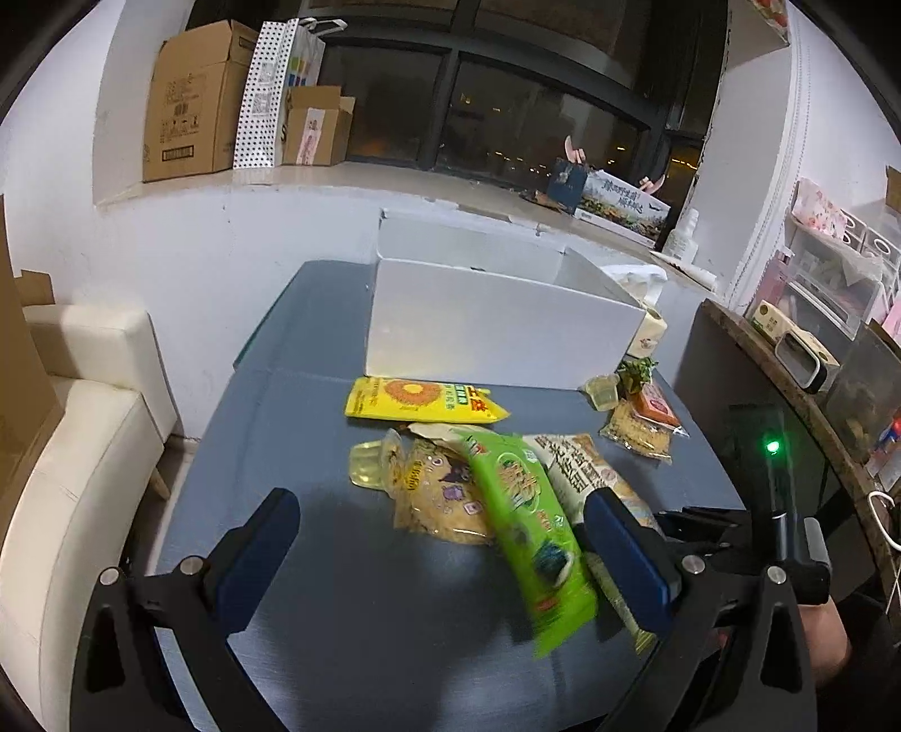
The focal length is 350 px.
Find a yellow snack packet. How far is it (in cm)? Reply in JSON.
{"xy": [377, 397], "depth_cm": 27.0}
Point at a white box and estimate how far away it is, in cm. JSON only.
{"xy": [445, 318], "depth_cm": 29.6}
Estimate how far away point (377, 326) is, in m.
0.291
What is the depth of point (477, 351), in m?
0.326
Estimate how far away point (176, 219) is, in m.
0.426
